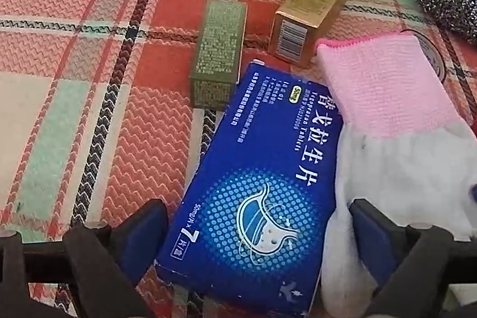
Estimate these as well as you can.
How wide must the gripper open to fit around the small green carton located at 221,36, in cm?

around 2.2 centimetres

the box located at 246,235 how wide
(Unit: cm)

around 5.0 centimetres

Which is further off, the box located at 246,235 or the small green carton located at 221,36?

the small green carton

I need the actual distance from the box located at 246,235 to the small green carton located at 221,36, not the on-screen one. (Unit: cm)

around 10.7 centimetres

